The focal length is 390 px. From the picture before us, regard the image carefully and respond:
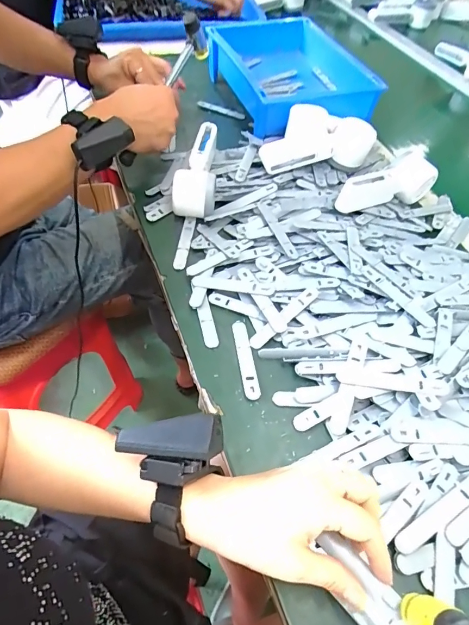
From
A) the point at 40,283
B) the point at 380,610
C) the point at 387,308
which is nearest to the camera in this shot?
the point at 380,610

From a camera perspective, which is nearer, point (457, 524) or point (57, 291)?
point (457, 524)

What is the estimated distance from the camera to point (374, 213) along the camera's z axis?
1.820 ft

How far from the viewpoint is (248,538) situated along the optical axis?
239mm

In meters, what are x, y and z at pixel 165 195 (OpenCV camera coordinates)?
(-0.099, -0.167, 0.563)

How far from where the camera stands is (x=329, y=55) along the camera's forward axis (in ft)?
2.532

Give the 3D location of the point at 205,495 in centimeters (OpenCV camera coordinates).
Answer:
(-1.9, 12.3, 25.8)

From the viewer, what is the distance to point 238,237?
0.504m

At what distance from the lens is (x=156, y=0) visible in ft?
3.415

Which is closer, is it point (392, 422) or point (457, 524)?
point (457, 524)

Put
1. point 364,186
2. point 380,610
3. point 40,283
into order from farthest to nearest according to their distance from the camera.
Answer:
point 40,283 → point 364,186 → point 380,610

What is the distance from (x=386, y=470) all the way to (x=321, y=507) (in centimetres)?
11.6

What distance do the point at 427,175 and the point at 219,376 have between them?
0.425 meters

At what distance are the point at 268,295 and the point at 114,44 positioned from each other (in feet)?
2.730

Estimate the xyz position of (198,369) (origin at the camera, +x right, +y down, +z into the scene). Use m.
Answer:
(-0.037, 0.059, 0.401)

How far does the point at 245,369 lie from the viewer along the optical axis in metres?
0.396

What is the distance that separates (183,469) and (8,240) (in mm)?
526

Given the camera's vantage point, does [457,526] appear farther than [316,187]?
No

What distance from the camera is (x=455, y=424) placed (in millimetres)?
357

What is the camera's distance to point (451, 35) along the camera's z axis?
1.216 m

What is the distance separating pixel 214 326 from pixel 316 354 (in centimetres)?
11.4

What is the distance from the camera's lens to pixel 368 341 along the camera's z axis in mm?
392

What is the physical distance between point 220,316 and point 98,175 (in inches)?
39.48
